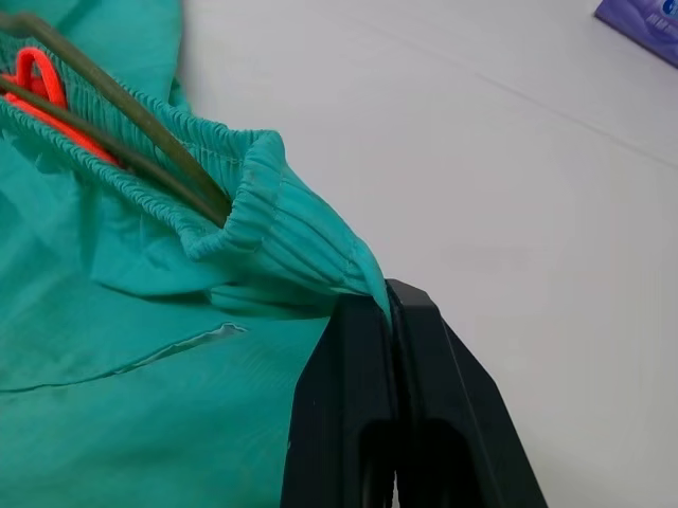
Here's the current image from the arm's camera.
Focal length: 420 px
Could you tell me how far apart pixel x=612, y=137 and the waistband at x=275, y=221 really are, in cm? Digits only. 32.5
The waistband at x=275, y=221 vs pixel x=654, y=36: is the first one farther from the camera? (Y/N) N
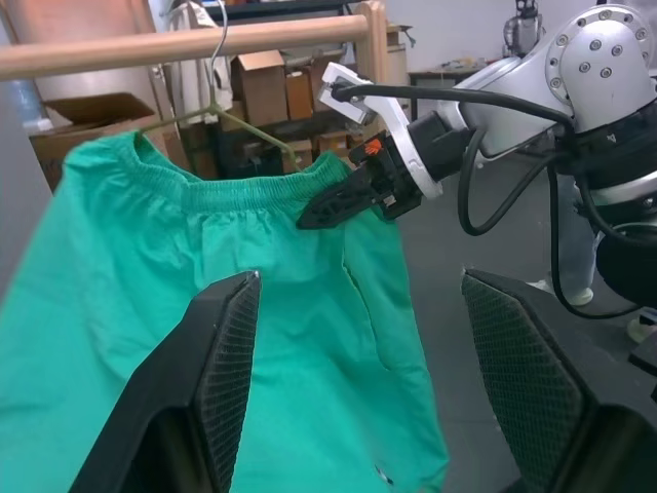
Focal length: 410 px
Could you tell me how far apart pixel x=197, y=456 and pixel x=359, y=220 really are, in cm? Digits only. 26.8
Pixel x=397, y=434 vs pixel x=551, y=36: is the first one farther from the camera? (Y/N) Y
